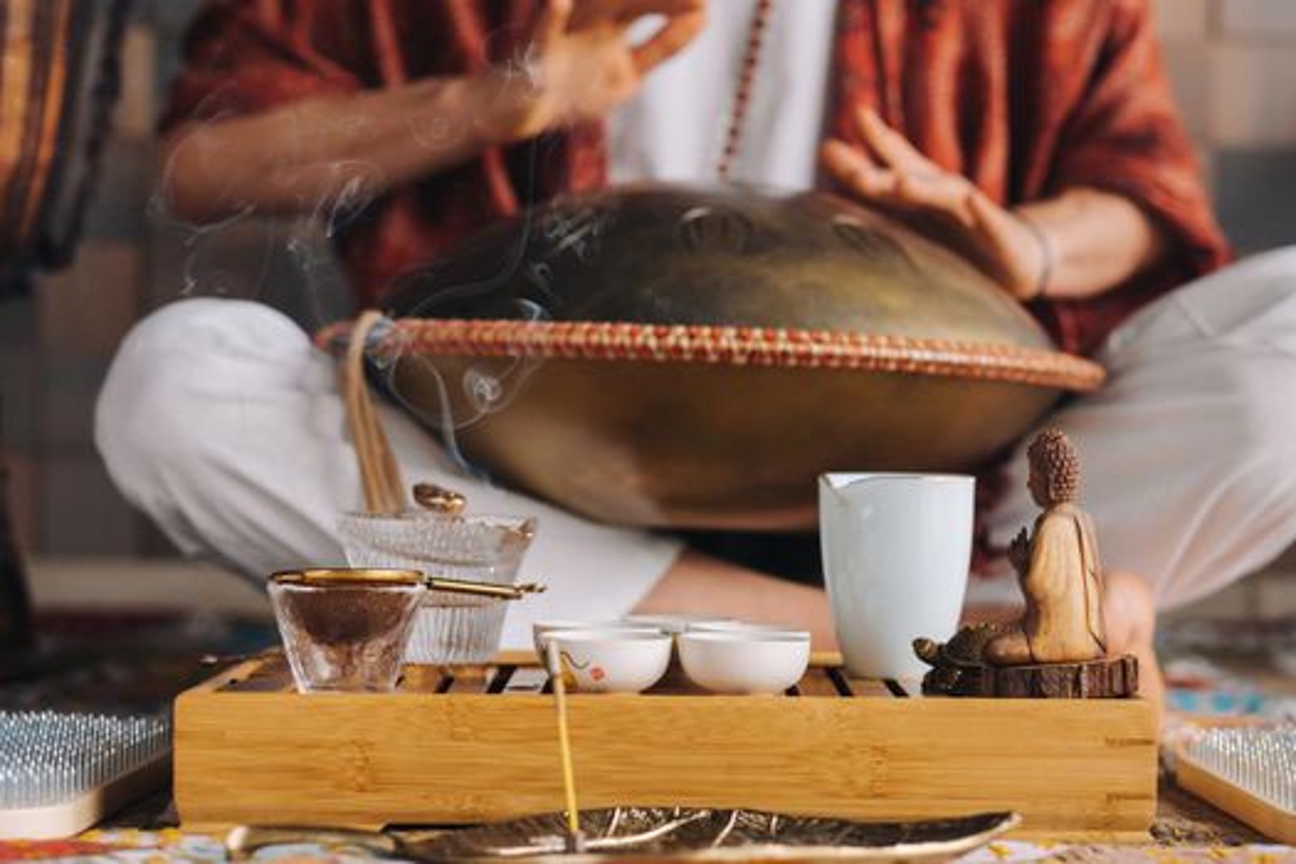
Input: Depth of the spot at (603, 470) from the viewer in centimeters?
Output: 160 centimeters.
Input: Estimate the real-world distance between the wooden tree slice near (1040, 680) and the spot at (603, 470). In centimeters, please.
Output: 48 centimeters.
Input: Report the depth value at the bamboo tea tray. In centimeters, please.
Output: 116 centimeters.
